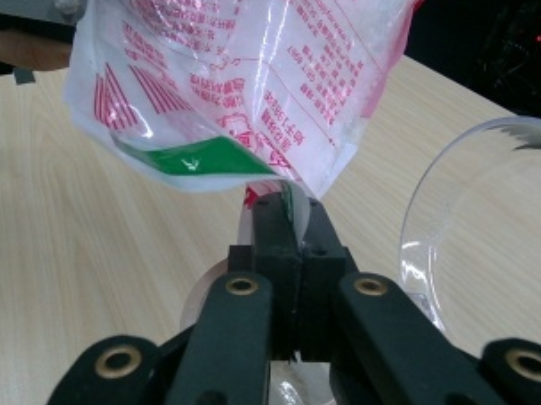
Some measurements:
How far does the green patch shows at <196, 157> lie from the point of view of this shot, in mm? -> 82
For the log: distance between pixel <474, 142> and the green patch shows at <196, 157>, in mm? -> 98
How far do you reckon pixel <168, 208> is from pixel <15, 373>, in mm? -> 153
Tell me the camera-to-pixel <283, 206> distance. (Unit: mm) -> 106
